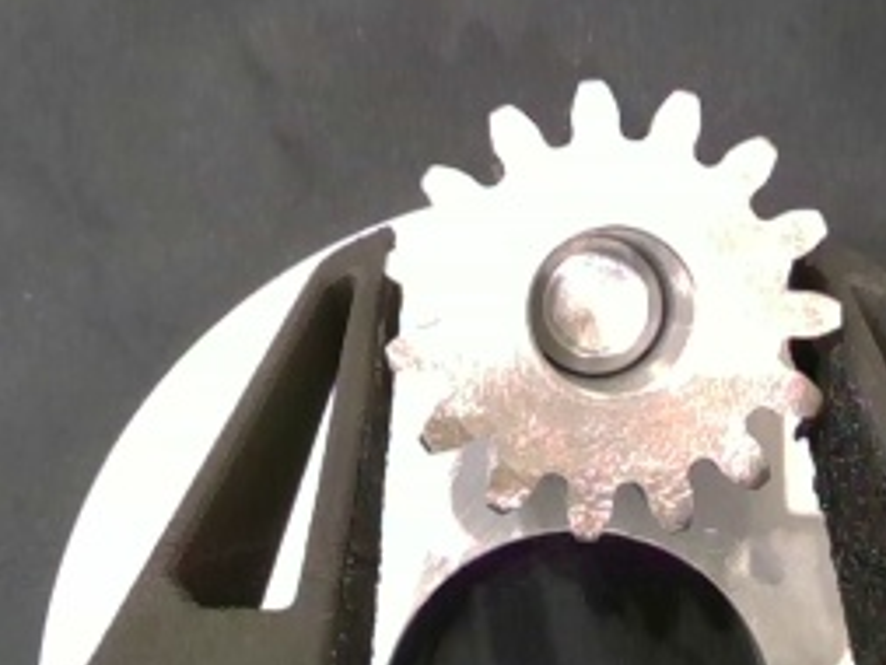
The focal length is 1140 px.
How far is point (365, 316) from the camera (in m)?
0.103
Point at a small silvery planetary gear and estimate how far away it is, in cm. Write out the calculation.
Location: (604, 306)
Endpoints: (404, 309), (838, 309)
Size in the image = 838 - 404 = 434 px
Real size ≈ 4.0 cm
Depth = focal length · real size / size in the image = 1140 · 4.0 / 434 = 10.5 cm
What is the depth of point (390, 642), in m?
0.146
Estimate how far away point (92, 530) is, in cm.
14.5
